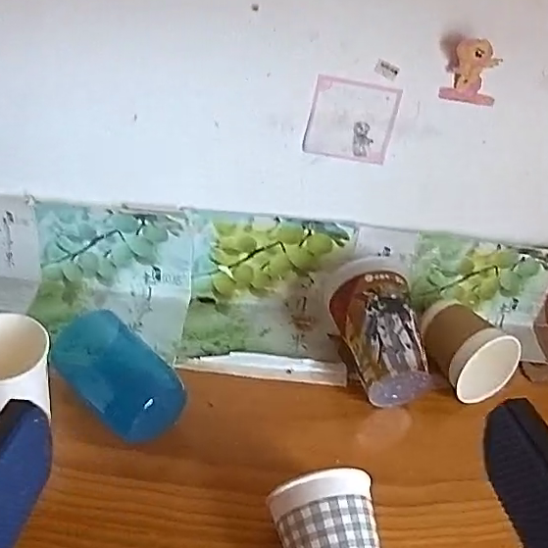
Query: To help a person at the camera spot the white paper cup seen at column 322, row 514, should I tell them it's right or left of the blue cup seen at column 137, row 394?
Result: right
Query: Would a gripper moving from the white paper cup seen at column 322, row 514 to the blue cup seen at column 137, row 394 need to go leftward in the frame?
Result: yes
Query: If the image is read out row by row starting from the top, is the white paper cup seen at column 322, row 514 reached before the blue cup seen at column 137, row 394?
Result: no
